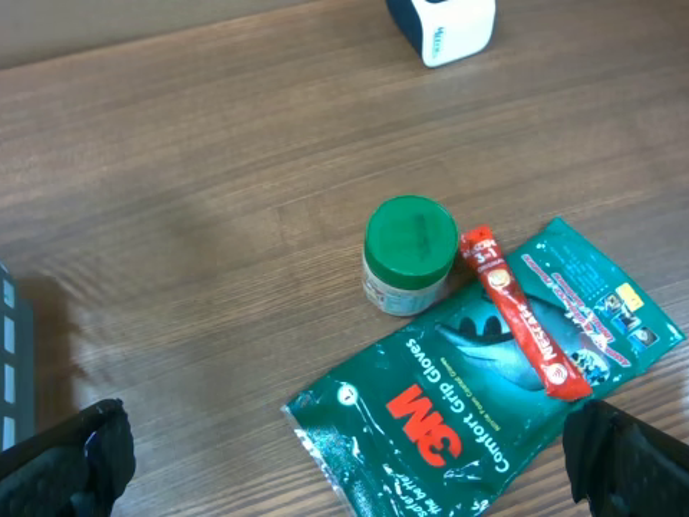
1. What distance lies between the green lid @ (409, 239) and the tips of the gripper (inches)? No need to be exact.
9 in
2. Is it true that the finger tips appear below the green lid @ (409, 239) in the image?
Yes
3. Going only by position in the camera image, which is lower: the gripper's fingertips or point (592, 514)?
Point (592, 514)
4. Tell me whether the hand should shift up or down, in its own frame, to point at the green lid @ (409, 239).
Down
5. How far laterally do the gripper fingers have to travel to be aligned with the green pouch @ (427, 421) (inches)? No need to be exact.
Right: 2 in
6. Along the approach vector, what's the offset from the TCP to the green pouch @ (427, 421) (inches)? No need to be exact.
7 in
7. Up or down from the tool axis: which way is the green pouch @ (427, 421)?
Down
